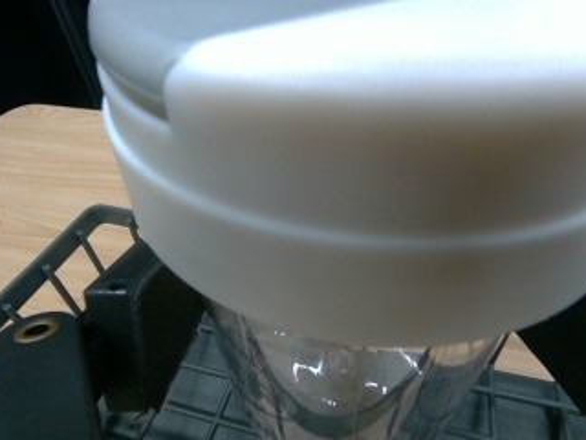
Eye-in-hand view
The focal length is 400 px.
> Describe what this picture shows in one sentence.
A clear container with a large white lid stands in a dark grid-like basket on a light wooden surface, with black gripper parts at the lower left.
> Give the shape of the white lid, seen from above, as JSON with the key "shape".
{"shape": "round"}
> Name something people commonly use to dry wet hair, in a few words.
A towel or hair dryer
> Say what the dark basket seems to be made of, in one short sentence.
It seems to be made of plastic.
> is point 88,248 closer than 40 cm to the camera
yes
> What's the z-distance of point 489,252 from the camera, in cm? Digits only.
4.4
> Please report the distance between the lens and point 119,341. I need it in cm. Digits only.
6.9
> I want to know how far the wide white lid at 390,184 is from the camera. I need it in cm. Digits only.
4.0
